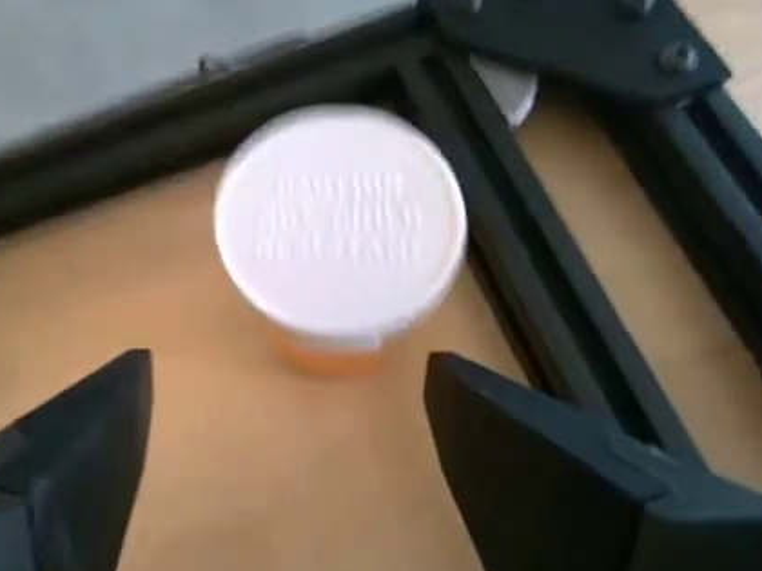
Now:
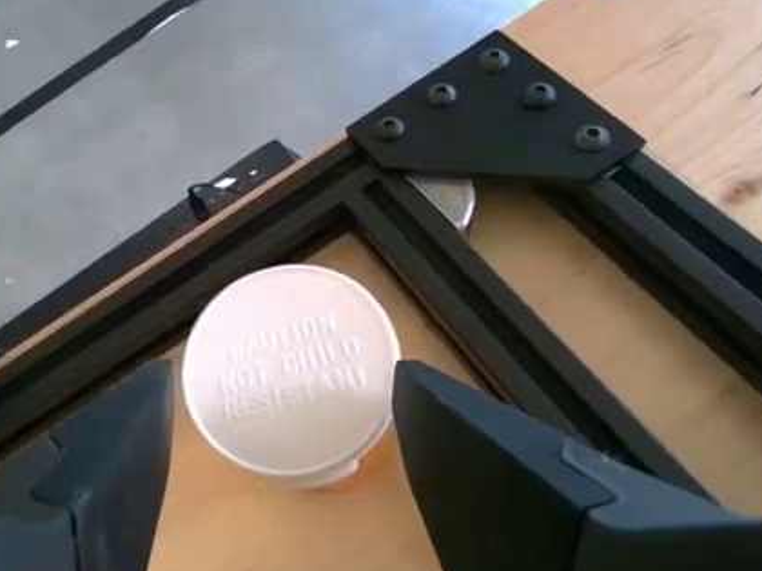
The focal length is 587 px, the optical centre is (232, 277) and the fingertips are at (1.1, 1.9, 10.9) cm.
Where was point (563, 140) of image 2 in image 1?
[647, 55]
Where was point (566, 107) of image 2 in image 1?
[660, 21]
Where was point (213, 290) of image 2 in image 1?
[245, 124]
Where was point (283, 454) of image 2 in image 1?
[304, 306]
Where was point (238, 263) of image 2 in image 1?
[273, 105]
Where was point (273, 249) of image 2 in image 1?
[315, 97]
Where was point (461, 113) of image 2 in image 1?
[548, 3]
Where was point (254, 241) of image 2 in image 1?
[292, 88]
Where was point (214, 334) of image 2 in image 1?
[266, 163]
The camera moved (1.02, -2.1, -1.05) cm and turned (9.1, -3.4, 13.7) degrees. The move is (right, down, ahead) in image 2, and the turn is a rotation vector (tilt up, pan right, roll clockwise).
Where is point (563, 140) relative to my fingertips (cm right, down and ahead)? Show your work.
Same point in image 1: (647, 55)
Lens distortion: small
Corrected for the turn = (647, 55) rotated by (-9.1, 3.4, -13.7) degrees = (621, 56)
Parallax in y = 56 − 140 = -84 px
Pixels from centre = 56 − 277 = -221 px
Depth = (focal length × move down − pixels from centre × move ahead) ÷ parallax = (587 × (-2.1) − (-221) × (-1.05)) ÷ (-84) = (-1232.7 − 232.05) ÷ (-84) = -1464.75 ÷ (-84) = 17.4 cm
Right of the camera = (x − centre x) × depth ÷ focal length = (563 − 232) × 17.4 ÷ 587 = 9.8 cm
Down from the camera = (y − centre y) × depth ÷ focal length = (140 − 277) × 17.4 ÷ 587 = -4.1 cm
Offset = (right, down, depth) − fingertips = (9.8, -4.1, 17.4) − (1.1, 1.9, 10.9) = (8.7, -6.0, 6.5) cm
Would the fingertips close on that exact spot? no
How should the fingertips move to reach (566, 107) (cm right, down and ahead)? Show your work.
Same point in image 1: (660, 21)
Lens distortion: small
Corrected for the turn = (660, 21) rotated by (-9.1, 3.4, -13.7) degrees = (622, 23)
Parallax in y = 23 − 107 = -84 px
Pixels from centre = 23 − 277 = -254 px
Depth = (focal length × move down − pixels from centre × move ahead) ÷ parallax = (587 × (-2.1) − (-254) × (-1.05)) ÷ (-84) = (-1232.7 − 266.7) ÷ (-84) = -1499.4 ÷ (-84) = 17.9 cm
Right of the camera = (x − centre x) × depth ÷ focal length = (566 − 232) × 17.9 ÷ 587 = 10.2 cm
Down from the camera = (y − centre y) × depth ÷ focal length = (107 − 277) × 17.9 ÷ 587 = -5.2 cm
Offset = (right, down, depth) − fingertips = (10.2, -5.2, 17.9) − (1.1, 1.9, 10.9) = (9.1, -7.1, 7.0) cm
Would the fingertips close on that exact spot? no
